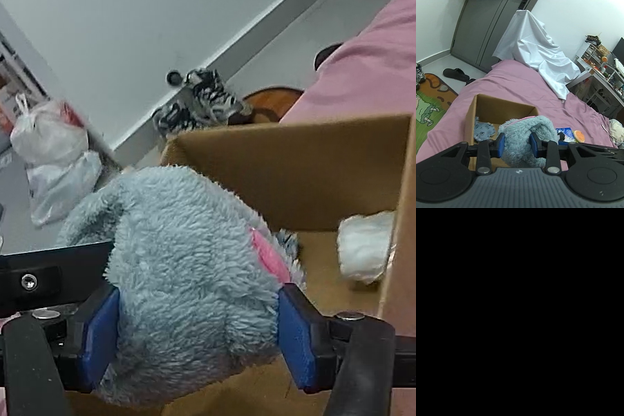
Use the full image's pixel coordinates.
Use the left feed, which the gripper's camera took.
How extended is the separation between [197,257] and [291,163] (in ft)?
0.576

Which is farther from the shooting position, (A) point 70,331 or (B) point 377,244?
(B) point 377,244

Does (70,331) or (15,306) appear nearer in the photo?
(70,331)

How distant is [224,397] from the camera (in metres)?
0.294

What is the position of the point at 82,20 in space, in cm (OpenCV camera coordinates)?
(-32.7, -48.1, 124.7)

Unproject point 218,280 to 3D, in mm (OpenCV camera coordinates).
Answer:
(3, 19, 134)

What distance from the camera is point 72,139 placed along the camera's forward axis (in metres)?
1.358

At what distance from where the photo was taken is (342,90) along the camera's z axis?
43.1cm

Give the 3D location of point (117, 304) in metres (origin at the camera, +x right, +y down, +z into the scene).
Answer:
(-0.023, 0.025, 0.129)

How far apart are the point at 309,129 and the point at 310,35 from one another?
1320 millimetres

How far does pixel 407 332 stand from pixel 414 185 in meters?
0.064

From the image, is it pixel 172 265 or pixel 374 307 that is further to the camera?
pixel 374 307

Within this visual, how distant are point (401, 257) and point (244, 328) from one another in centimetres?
9.6

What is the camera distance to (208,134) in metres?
0.314

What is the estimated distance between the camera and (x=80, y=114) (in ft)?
4.434

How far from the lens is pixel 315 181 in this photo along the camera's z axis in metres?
0.302

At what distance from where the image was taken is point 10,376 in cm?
7.3

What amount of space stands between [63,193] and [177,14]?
1.948ft

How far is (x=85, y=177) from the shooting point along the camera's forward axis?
4.537 ft

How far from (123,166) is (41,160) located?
0.233 m

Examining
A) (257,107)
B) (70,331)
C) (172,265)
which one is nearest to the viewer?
(70,331)

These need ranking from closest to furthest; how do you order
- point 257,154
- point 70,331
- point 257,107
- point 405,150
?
1. point 70,331
2. point 405,150
3. point 257,154
4. point 257,107

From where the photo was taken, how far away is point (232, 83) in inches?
58.82
